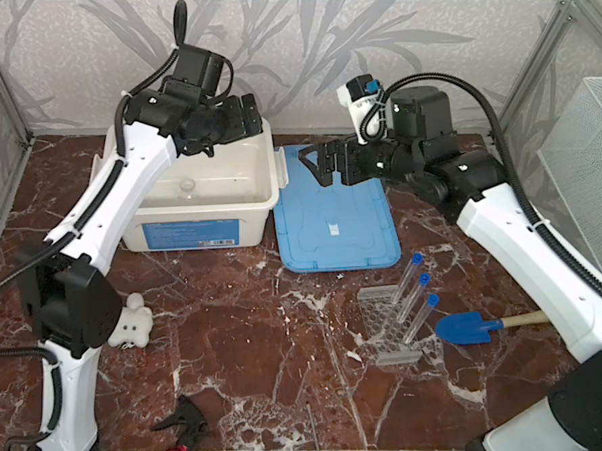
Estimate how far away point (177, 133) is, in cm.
60.8
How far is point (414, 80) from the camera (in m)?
0.675
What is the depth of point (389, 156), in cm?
67.0
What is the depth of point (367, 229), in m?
1.054
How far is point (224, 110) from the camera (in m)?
0.773
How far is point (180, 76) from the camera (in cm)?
66.2
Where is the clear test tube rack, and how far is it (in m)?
(382, 332), 0.912 m
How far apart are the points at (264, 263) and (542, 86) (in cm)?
74.0
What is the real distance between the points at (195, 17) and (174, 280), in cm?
54.3
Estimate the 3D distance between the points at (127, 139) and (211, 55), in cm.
17.4
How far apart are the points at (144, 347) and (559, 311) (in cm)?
65.0
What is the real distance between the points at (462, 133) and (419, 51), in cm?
27.7
